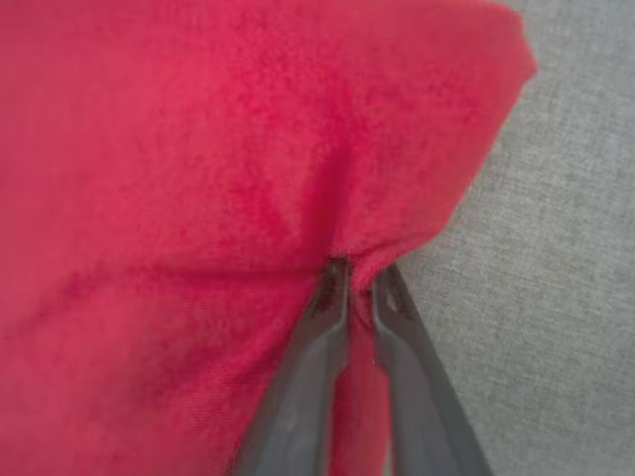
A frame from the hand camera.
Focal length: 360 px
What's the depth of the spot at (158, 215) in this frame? approximately 0.111 m
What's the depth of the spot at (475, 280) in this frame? approximately 0.096 m
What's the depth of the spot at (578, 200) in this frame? approximately 0.090 m
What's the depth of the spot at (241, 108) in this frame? approximately 0.111 m
